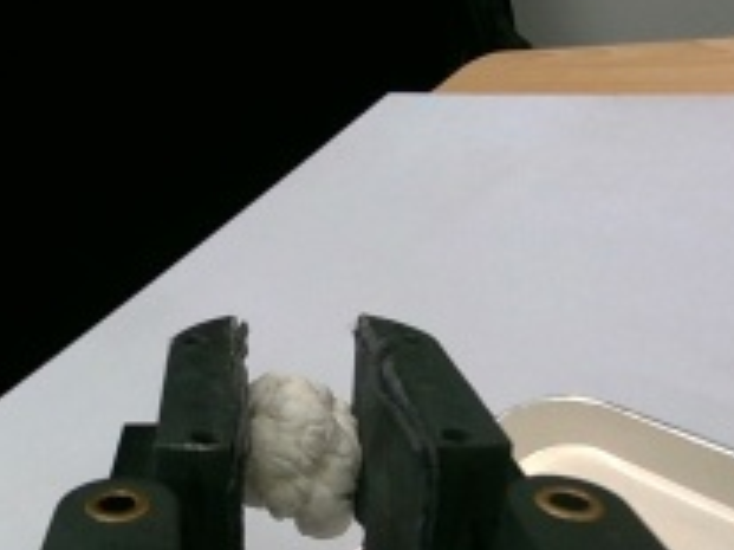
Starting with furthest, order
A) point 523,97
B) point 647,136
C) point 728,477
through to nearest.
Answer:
1. point 523,97
2. point 647,136
3. point 728,477

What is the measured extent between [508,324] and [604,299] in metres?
0.040

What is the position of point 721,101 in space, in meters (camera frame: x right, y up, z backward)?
(0.176, 0.087, -0.435)

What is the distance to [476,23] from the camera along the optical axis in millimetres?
1370

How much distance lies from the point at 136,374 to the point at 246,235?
5.46 inches

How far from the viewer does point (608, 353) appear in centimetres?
31.9

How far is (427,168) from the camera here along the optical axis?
0.511 m

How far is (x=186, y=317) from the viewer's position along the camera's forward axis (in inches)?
19.01

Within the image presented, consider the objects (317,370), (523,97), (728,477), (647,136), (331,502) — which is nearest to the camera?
(331,502)

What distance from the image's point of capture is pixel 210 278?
0.510 m

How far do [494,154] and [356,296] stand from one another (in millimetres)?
134

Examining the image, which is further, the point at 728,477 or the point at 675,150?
the point at 675,150

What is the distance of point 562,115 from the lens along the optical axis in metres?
0.493

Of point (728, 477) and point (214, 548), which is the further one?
point (728, 477)

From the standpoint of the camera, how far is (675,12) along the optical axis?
133.5 centimetres

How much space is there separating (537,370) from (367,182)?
242 mm

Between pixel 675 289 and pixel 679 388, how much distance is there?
56mm

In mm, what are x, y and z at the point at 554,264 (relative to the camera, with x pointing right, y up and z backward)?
(84, 4, -378)

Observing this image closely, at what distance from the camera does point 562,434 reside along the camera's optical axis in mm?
284

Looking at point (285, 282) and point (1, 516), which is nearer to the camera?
point (1, 516)

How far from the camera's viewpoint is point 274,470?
0.091 metres

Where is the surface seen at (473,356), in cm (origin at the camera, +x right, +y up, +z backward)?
(4.5, -3.6, -34.7)

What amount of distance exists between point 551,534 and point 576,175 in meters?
0.384
